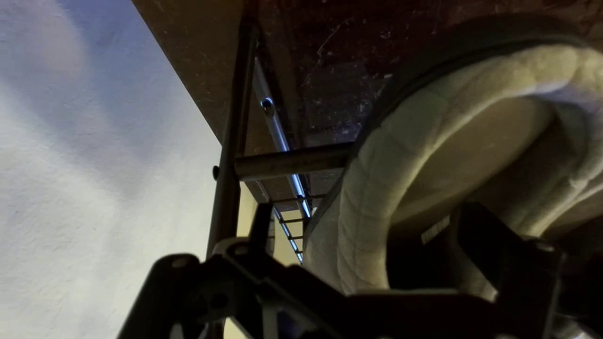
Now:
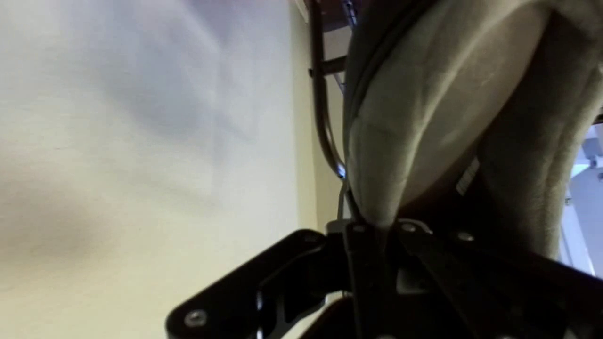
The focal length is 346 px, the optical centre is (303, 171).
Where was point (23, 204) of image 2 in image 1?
out of view
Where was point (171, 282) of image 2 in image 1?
out of view
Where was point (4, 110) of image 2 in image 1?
out of view
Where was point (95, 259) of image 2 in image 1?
out of view
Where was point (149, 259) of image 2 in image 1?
out of view
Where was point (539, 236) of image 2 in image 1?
moved
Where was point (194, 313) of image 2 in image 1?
on the gripper
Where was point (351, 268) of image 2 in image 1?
on the gripper
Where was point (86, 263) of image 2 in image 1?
out of view
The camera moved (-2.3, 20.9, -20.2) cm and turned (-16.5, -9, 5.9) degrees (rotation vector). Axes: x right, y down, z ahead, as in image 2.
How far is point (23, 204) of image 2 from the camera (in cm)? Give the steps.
Match in image 1: out of view, so can't triangulate
Depth by eye ≈ 38.1 cm
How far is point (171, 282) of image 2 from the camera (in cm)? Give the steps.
Match in image 1: out of view, so can't triangulate
Depth by eye ≈ 56.5 cm
